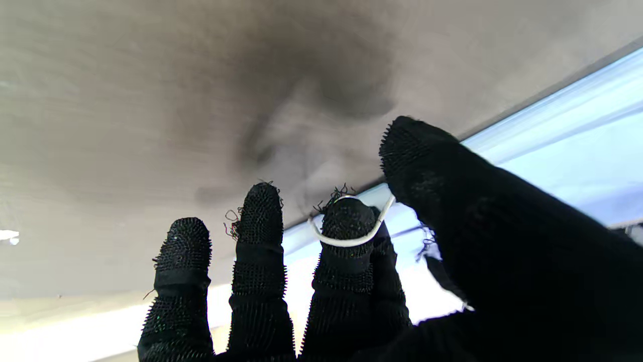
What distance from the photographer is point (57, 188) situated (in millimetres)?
113

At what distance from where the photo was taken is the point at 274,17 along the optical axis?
62 millimetres

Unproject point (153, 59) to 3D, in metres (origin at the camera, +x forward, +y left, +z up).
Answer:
(0.066, 0.040, 0.029)

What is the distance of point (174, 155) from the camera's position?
0.105 meters

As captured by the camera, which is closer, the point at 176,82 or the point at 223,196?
the point at 176,82

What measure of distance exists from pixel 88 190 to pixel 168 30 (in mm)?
97

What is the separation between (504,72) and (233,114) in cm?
9.0

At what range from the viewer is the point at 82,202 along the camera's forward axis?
0.423ft

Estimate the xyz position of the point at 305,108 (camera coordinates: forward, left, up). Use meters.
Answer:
(0.092, 0.003, 0.024)

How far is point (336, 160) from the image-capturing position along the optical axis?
0.127 metres

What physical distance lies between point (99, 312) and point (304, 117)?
1.516 feet

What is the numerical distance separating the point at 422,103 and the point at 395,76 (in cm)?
2.0

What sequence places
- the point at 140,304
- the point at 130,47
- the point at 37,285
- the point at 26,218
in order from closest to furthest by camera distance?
the point at 130,47 < the point at 26,218 < the point at 37,285 < the point at 140,304

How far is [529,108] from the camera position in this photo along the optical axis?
11.1cm

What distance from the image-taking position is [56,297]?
0.362 m

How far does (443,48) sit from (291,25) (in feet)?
0.143

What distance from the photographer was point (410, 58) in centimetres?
7.8

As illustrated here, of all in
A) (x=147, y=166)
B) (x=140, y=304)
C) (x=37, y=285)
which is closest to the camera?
(x=147, y=166)

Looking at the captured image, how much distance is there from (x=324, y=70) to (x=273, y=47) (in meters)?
0.016

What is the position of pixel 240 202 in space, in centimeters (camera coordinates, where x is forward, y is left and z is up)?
(15.5, 4.3, -1.3)

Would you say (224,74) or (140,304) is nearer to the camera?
(224,74)

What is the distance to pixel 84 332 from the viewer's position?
362mm

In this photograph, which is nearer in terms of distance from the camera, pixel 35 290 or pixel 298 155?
pixel 298 155
